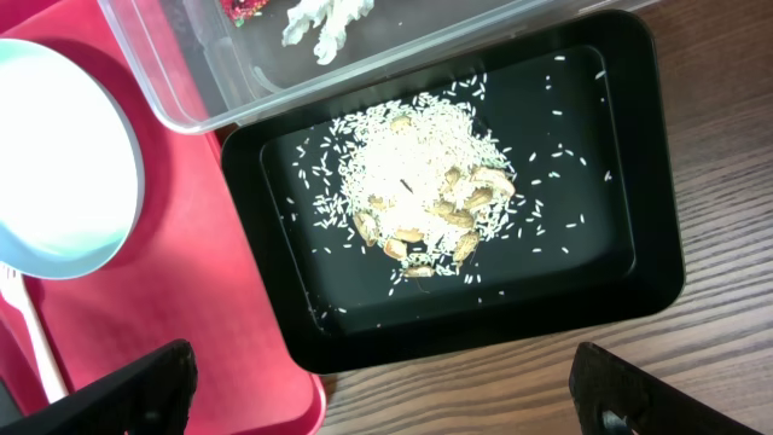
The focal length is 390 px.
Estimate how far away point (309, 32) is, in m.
0.258
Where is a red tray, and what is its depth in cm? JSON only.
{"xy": [178, 288], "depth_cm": 33.0}
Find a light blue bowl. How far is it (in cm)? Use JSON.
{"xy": [70, 157], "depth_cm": 31.2}
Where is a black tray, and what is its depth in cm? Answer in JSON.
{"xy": [546, 291], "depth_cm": 28.8}
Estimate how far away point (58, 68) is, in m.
0.290
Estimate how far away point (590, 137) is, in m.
0.260
